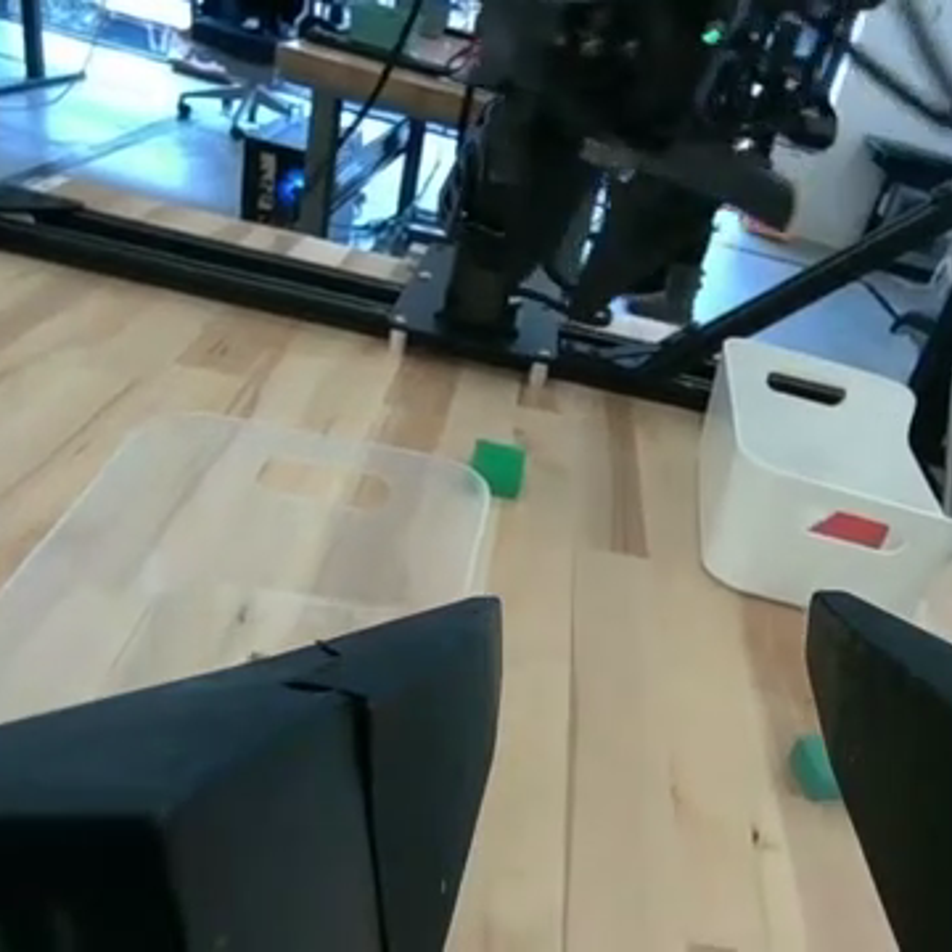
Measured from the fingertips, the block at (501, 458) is 403 millimeters away.
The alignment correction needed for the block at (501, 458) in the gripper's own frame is 57 millimeters left and 103 millimeters down.
